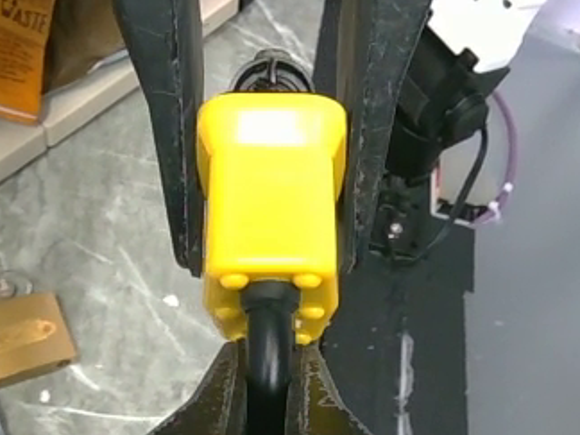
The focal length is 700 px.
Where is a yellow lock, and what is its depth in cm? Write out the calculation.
Location: (271, 147)
Edges: (206, 217), (335, 217)
Span in pixels = 335 - 206 = 129 px
Actual span ≈ 2.2 cm
Depth = focal length × actual span / span in pixels = 700 × 2.2 / 129 = 11.9 cm
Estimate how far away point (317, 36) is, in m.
0.680
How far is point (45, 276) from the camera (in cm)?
47.3
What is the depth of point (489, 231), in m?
0.614
